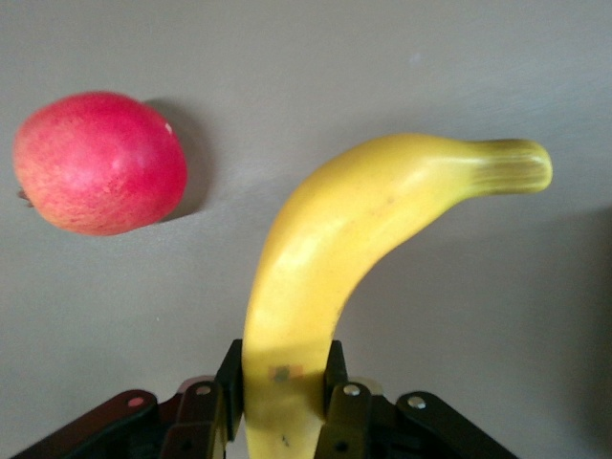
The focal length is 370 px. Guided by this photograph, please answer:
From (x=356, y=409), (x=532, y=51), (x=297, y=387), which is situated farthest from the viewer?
(x=532, y=51)

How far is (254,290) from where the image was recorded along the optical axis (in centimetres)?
12.7

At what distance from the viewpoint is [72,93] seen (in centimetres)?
23.0

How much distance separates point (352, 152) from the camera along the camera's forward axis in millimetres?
125

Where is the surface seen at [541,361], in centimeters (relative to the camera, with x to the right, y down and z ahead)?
(15.6, 8.6, 24.6)

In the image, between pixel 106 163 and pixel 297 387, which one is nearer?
pixel 297 387

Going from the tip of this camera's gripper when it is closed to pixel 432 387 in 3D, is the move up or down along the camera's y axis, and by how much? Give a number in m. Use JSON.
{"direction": "down", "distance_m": 0.043}

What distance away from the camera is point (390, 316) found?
245mm

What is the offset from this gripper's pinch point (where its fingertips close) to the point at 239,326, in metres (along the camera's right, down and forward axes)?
(-0.037, 0.000, 0.085)

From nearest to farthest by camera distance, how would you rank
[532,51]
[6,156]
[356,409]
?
[356,409]
[532,51]
[6,156]

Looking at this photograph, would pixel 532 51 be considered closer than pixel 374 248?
No

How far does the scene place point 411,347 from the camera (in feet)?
0.813

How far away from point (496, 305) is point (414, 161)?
16.8 centimetres

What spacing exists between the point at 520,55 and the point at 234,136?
176 mm

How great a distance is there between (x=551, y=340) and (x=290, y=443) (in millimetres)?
200

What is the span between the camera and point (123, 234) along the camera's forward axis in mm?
243

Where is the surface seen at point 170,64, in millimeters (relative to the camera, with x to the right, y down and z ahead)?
(-84, -103, 224)

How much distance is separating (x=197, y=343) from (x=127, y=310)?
0.173 ft

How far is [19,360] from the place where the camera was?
26.2cm

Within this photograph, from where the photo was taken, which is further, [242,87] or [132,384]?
[132,384]

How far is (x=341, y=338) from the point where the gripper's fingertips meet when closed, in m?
0.091

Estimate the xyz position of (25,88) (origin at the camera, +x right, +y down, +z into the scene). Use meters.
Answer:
(-0.178, -0.091, 0.231)

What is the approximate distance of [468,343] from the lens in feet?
0.806

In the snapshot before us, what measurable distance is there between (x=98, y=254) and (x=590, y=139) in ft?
1.048

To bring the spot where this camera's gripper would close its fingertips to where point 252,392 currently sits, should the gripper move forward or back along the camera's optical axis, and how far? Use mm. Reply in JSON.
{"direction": "back", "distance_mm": 33}

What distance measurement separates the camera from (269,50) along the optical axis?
22.1 centimetres

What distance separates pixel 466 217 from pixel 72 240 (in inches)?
10.15
